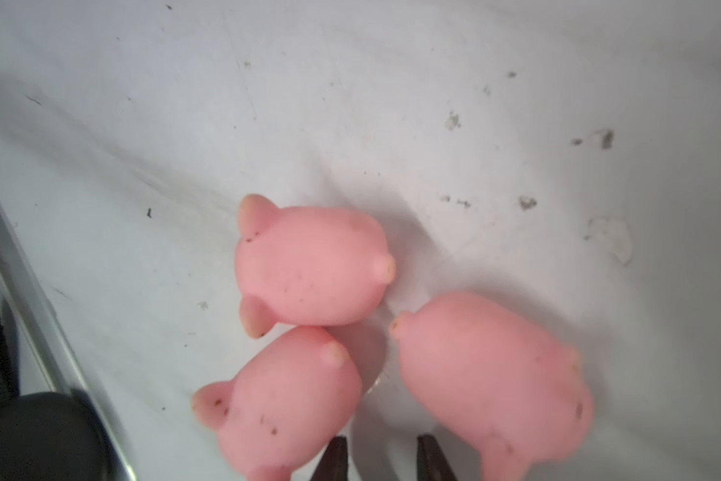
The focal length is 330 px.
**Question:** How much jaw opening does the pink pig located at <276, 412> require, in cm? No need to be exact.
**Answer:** ~3 centimeters

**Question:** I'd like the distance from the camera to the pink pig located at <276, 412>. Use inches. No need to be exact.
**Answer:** ~3 inches

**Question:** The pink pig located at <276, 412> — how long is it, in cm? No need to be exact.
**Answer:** ~4 centimeters

